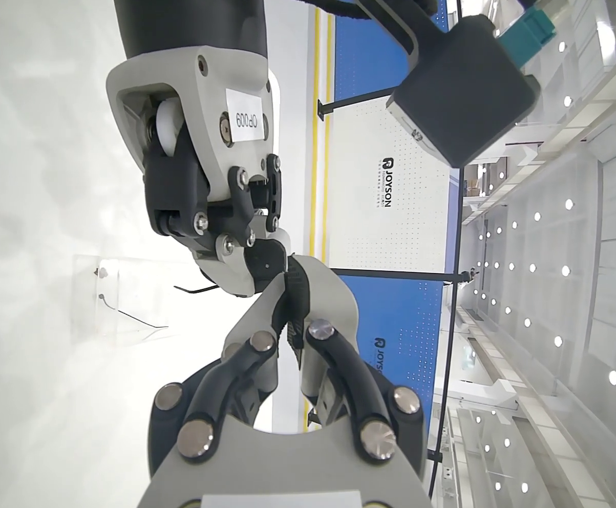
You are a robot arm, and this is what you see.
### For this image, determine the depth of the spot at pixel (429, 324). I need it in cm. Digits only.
181.5

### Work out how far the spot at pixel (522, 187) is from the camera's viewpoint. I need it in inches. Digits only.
258.1

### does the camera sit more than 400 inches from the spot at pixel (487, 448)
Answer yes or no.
no

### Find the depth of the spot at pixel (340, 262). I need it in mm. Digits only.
2089

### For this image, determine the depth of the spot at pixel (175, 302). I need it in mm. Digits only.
337

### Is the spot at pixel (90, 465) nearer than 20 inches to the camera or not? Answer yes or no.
yes

